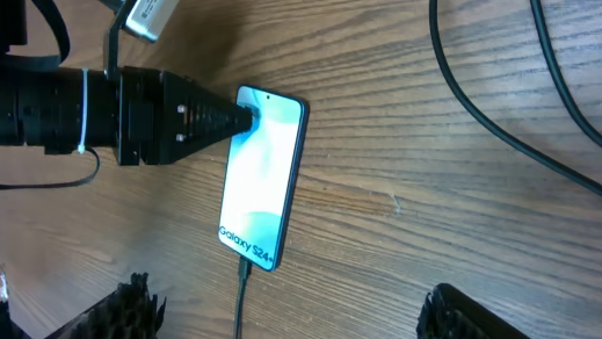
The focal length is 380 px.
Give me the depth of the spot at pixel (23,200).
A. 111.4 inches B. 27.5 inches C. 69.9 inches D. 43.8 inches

B

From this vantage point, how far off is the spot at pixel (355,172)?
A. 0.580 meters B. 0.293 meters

B

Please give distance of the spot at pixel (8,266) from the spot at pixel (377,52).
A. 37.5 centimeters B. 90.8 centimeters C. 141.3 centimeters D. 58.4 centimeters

B

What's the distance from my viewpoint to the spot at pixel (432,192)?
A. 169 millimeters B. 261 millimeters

B

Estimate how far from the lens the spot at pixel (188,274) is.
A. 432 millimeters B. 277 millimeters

A

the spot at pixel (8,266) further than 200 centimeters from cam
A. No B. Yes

A

